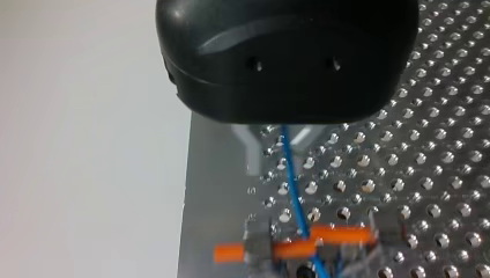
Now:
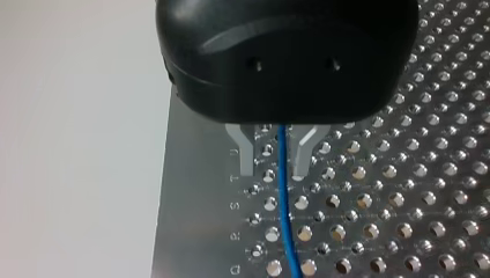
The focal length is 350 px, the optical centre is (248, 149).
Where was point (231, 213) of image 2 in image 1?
[248, 198]
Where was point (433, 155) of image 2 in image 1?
[432, 145]
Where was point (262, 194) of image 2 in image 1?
[276, 180]
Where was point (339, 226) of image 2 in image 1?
[344, 208]
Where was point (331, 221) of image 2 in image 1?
[337, 204]
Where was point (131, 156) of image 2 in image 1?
[158, 147]
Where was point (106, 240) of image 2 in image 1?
[140, 219]
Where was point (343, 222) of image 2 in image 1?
[349, 205]
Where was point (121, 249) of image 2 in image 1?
[153, 227]
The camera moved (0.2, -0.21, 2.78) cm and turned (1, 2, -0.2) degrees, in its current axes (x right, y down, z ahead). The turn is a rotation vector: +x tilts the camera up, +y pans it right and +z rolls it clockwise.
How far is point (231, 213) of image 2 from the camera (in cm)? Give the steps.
Same point in image 1: (248, 198)
Lens distortion: small
With the camera's turn undone = (248, 198) rotated by (-1, -2, 0.2) degrees = (236, 204)
Shift in y = 204 - 213 = -9 px, too small to triangulate
Depth ≈ 22.5 cm
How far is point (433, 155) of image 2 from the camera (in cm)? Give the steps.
Same point in image 1: (432, 145)
Lens distortion: small
With the camera's turn undone = (432, 145) rotated by (-1, -2, 0.2) degrees = (417, 152)
Shift in x = 417 - 433 = -16 px
Pixels from centre = 417 - 248 = 169 px
Depth = (focal length * move right - pixels from centre * move ahead) / shift = (350 * 0.2 - 169 * 2.78) / (-16) = (70 - 469.82) / (-16) = -399.82 / (-16) = 25.0 cm
